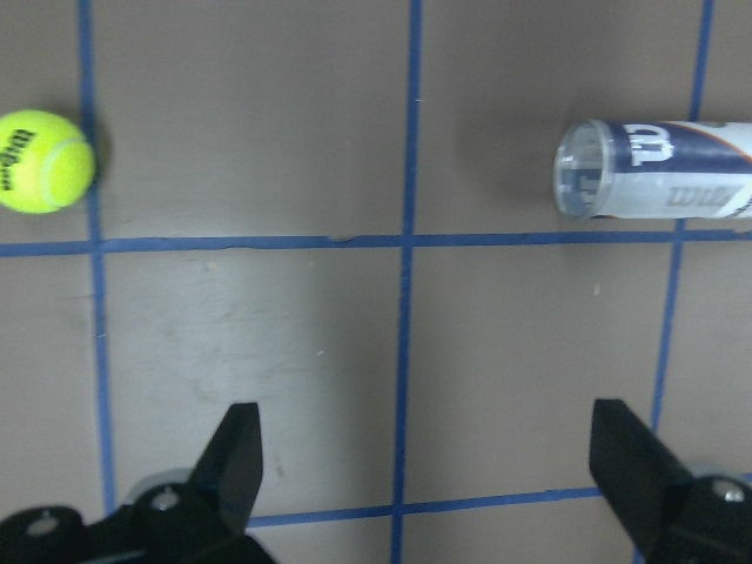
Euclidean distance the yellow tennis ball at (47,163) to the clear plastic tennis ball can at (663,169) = 41 cm.
